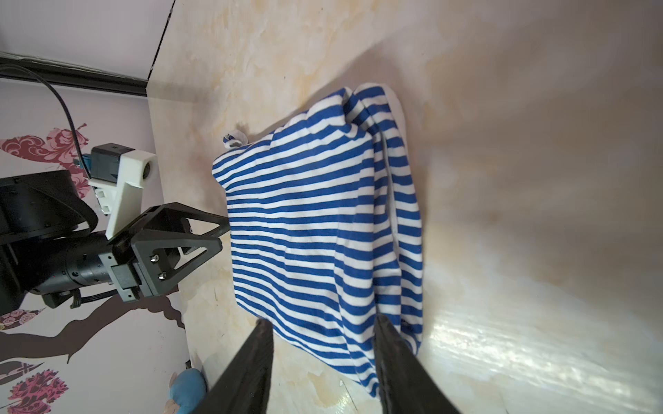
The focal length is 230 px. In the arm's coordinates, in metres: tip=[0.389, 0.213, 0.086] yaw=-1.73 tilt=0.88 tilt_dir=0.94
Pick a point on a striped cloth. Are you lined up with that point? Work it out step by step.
Striped cloth: at (323, 209)
Where the gripper would land, going straight down: (386, 286)
Gap right in the picture ~ -0.054 m
Gap up in the picture ~ 0.034 m
Picture right, in the arm's axes = (cos(yaw), sin(yaw)) = (cos(-1.73), sin(-1.73)) = (-0.159, -0.987)
Picture up, in the arm's axes = (-sin(yaw), cos(yaw)) = (0.987, -0.159)
Move = gap right * picture right + gap up * picture up = -0.054 * (-0.159, -0.987) + 0.034 * (0.987, -0.159) = (0.042, 0.048) m
Goal = tip + move = (0.389, 0.213) + (0.042, 0.048) = (0.431, 0.261) m
Distance to move = sqrt(0.042**2 + 0.048**2) = 0.064 m
Lined up (within 0.02 m)? 0.064 >= 0.02, so no
